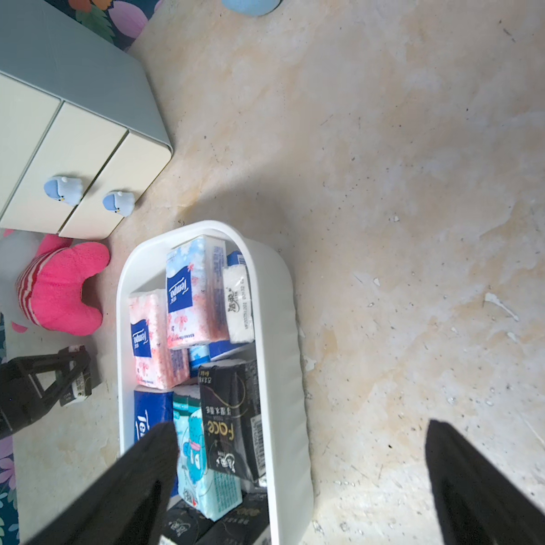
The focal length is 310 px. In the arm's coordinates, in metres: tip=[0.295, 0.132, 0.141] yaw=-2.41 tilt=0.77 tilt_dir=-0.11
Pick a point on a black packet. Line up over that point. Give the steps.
Black packet: pixel (228, 379)
Going straight down, the gripper lands at: (399, 362)
Gap right in the image ≈ -0.082 m
Gap up in the image ≈ -0.007 m
Image right, in the arm's axes = (cos(yaw), sin(yaw)) = (cos(-2.41), sin(-2.41)) = (-0.744, -0.668)
Image up, in the arm's axes = (-sin(yaw), cos(yaw)) = (0.668, -0.744)
Move = gap right · image right + gap up · image up = -0.082 · (-0.744, -0.668) + (-0.007) · (0.668, -0.744) = (0.056, 0.060) m
Target = tip + move = (0.295, 0.132) + (0.056, 0.060) = (0.351, 0.192) m
Distance to move = √(0.056² + 0.060²) = 0.082 m
Lined up to begin with (within 0.02 m)? 0.082 ≥ 0.02, so no
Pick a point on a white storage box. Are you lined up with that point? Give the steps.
White storage box: pixel (143, 275)
Going straight down, the gripper lands at: (399, 362)
Gap right in the image ≈ -0.213 m
Gap up in the image ≈ 0.057 m
Image right, in the arm's axes = (cos(yaw), sin(yaw)) = (cos(-2.41), sin(-2.41)) = (-0.744, -0.668)
Image up, in the arm's axes = (-sin(yaw), cos(yaw)) = (0.668, -0.744)
Move = gap right · image right + gap up · image up = -0.213 · (-0.744, -0.668) + 0.057 · (0.668, -0.744) = (0.197, 0.100) m
Target = tip + move = (0.295, 0.132) + (0.197, 0.100) = (0.492, 0.232) m
Distance to move = √(0.197² + 0.100²) = 0.221 m
Lined up (within 0.02 m)? 0.221 ≥ 0.02, so no
